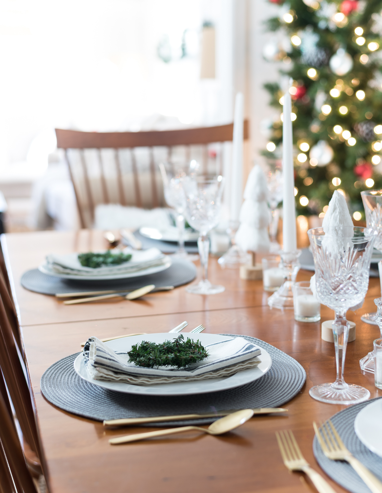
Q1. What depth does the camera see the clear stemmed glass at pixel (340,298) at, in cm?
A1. Approx. 109 centimetres.

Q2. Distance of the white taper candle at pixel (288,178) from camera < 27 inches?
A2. No.

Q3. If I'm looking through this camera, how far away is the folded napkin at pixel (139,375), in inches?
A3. Approx. 42 inches.

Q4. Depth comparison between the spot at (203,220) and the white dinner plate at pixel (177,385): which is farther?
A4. The spot at (203,220).

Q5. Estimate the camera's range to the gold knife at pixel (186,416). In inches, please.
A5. Approx. 39 inches.

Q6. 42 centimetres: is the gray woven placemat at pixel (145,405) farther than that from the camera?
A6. Yes.

